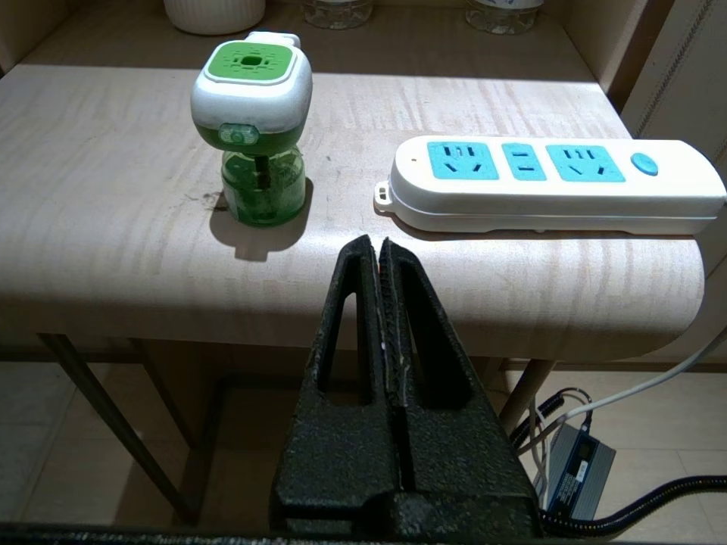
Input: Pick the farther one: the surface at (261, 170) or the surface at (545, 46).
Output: the surface at (545, 46)
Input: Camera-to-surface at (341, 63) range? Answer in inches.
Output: ~15.3 inches
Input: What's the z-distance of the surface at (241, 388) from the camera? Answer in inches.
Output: ~39.1 inches
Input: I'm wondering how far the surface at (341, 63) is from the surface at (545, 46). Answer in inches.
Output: ~6.9 inches
